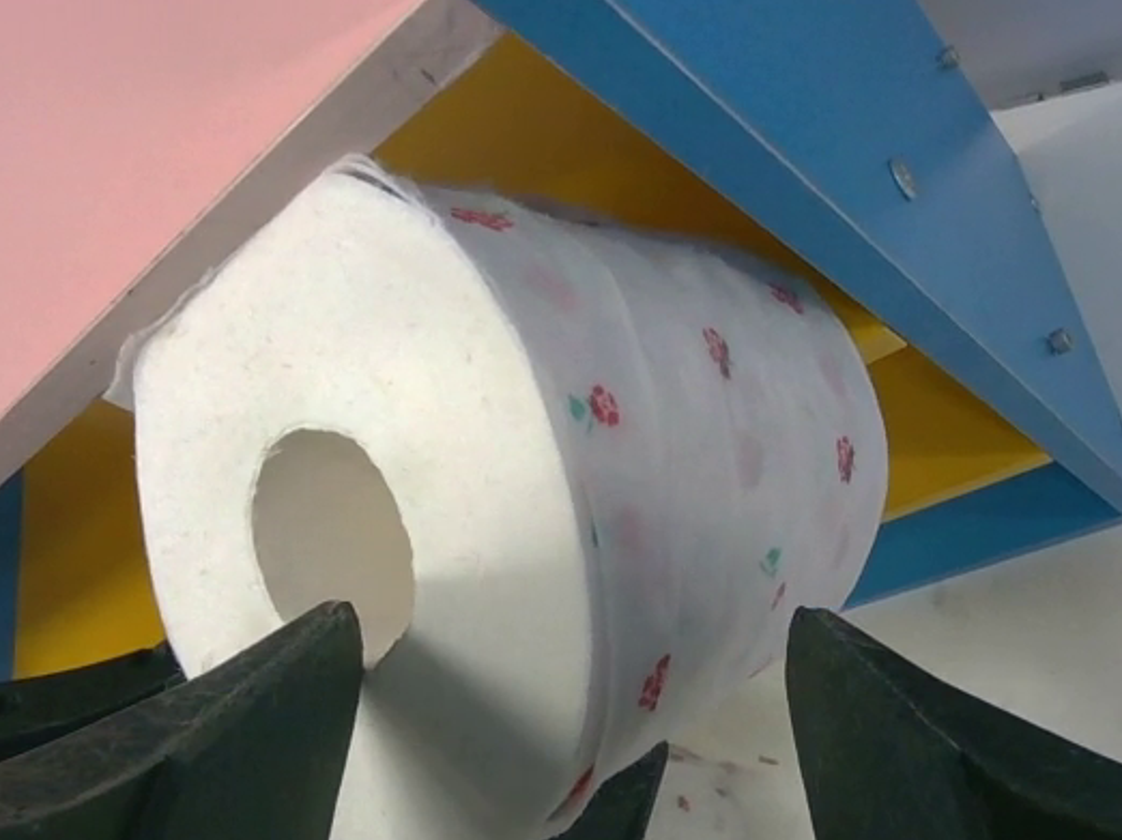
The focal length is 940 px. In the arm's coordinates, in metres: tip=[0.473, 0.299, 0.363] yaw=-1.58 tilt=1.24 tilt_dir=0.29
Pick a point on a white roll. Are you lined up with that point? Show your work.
White roll: at (512, 422)
Going straight down, the gripper lands at: (571, 615)
Error right in the image ≈ 0.017 m (measured in the arm's xy plane; from this camera angle, the point appears left of the landing spot)
Error up in the image ≈ 0.020 m
Image right, in the arm's axes = (cos(yaw), sin(yaw)) = (cos(-1.58), sin(-1.58)) = (-0.009, -1.000)
Image up, in the arm's axes = (-sin(yaw), cos(yaw)) = (1.000, -0.009)
Move = error right × image right + error up × image up = 0.017 × (-0.009, -1.000) + 0.020 × (1.000, -0.009) = (0.020, -0.017) m
Target = tip + move = (0.473, 0.299) + (0.020, -0.017) = (0.493, 0.282) m
Length of the move = √(0.020² + (-0.017)²) = 0.026 m
Lined up (within 0.02 m)? 0.026 ≥ 0.02, so no
